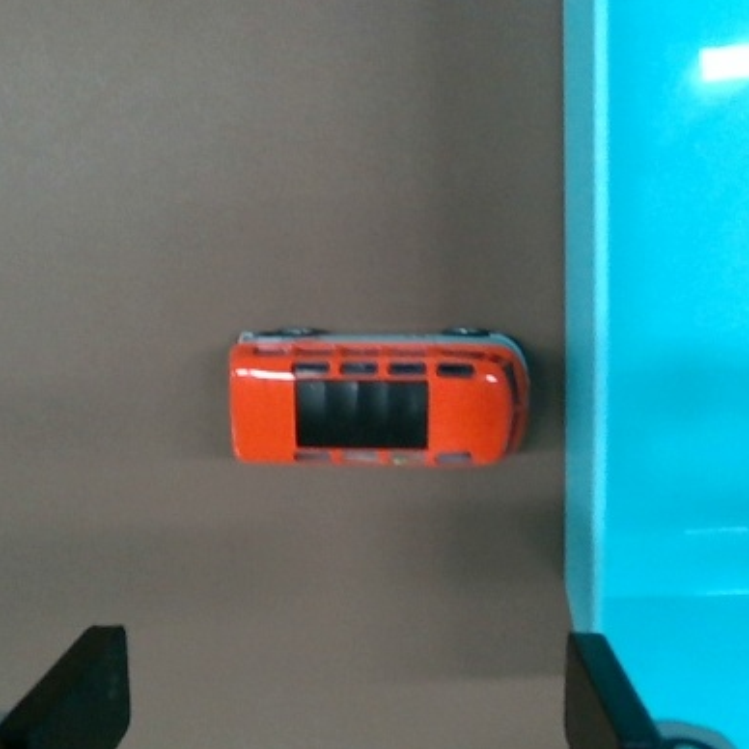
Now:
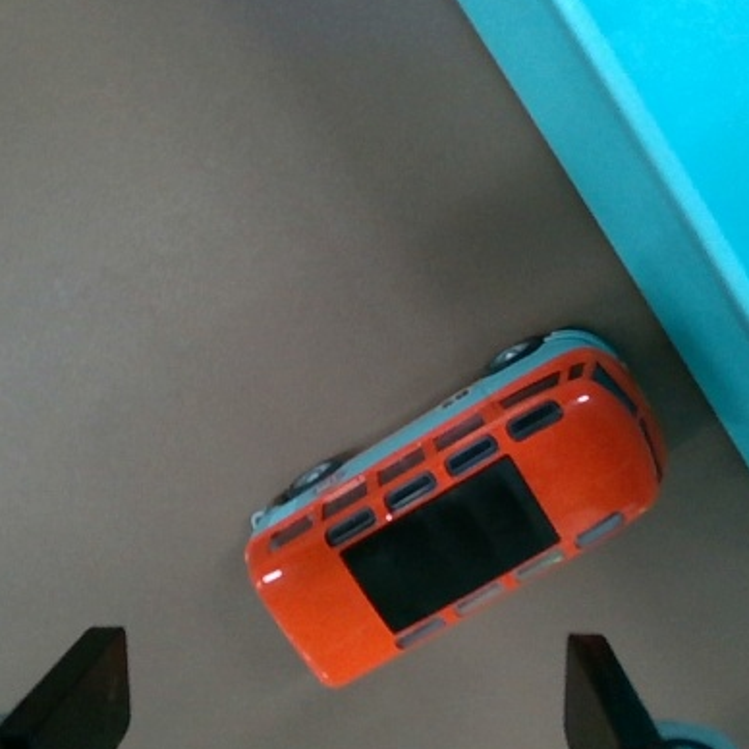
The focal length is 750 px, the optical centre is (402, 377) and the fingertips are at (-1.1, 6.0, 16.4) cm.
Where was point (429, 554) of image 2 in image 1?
[347, 412]
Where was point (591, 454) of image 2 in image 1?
[475, 411]
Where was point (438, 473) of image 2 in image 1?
[381, 368]
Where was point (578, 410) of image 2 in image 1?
[483, 382]
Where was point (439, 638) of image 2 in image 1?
[321, 468]
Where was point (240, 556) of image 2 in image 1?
[221, 353]
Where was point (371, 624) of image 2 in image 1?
[287, 433]
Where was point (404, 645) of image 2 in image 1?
[298, 459]
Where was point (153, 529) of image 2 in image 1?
[169, 307]
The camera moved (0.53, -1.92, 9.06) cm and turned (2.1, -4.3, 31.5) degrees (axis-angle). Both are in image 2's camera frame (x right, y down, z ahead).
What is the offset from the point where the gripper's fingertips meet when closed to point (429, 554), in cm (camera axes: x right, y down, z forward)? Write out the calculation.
In image 1: (347, 412)
Lens distortion: small
Corrected for the turn = (347, 412) rotated by (-2.1, 4.3, -31.5) degrees = (434, 447)
Disparity in y = 447 - 554 = -107 px
Pixels from centre = 447 - 377 = 70 px
Depth = (focal length * move down - pixels from centre * move ahead) / disparity = (750 * (-1.92) - 70 * 9.06) / (-107) = (-1440 - 634.2) / (-107) = -2074.2 / (-107) = 19.4 cm
Right of the camera = (x - centre x) * depth / focal length = (429 - 402) * 19.4 / 750 = 0.7 cm
Down from the camera = (y - centre y) * depth / focal length = (554 - 377) * 19.4 / 750 = 4.6 cm
Offset = (right, down, depth) - fingertips = (0.7, 4.6, 19.4) - (-1.1, 6.0, 16.4) = (1.8, -1.4, 3.0) cm
Would closing now pinch that exact spot? no
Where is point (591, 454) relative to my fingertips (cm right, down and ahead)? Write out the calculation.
In image 1: (475, 411)
Lens distortion: small
Corrected for the turn = (475, 411) rotated by (-2.1, 4.3, -31.5) degrees = (544, 379)
Disparity in y = 379 - 454 = -75 px
Pixels from centre = 379 - 377 = 2 px
Depth = (focal length * move down - pixels from centre * move ahead) / disparity = (750 * (-1.92) - 2 * 9.06) / (-75) = (-1440 - 18.12) / (-75) = -1458.12 / (-75) = 19.4 cm
Right of the camera = (x - centre x) * depth / focal length = (591 - 402) * 19.4 / 750 = 4.9 cm
Down from the camera = (y - centre y) * depth / focal length = (454 - 377) * 19.4 / 750 = 2.0 cm
Offset = (right, down, depth) - fingertips = (4.9, 2.0, 19.4) - (-1.1, 6.0, 16.4) = (6.0, -4.0, 3.0) cm
Would closing now pinch that exact spot? no
